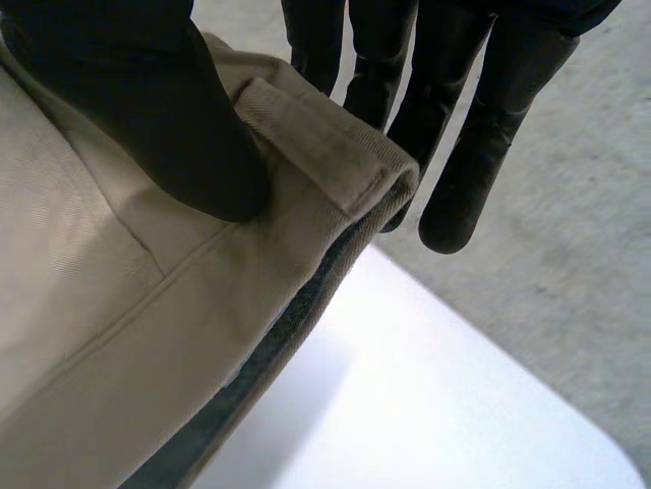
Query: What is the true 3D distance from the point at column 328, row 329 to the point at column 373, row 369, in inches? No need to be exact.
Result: Looks like 3 in.
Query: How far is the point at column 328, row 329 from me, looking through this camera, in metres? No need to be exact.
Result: 0.48 m, roughly.
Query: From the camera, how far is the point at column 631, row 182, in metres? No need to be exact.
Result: That's 0.50 m.
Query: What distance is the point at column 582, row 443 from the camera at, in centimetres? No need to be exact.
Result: About 53 cm.
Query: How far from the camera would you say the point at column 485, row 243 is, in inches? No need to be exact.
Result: The camera is 23 in from the point at column 485, row 243.
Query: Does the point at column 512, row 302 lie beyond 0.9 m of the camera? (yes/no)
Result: no
